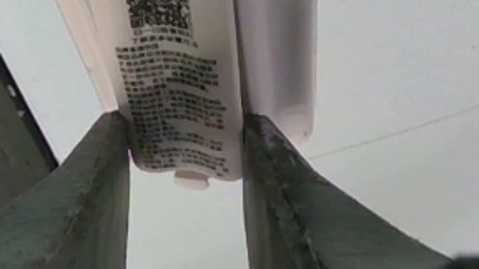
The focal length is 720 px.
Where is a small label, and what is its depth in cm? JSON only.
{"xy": [162, 5], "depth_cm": 12.1}
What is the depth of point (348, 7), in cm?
28.4
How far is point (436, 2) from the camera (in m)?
0.29
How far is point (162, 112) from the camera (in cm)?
13.6
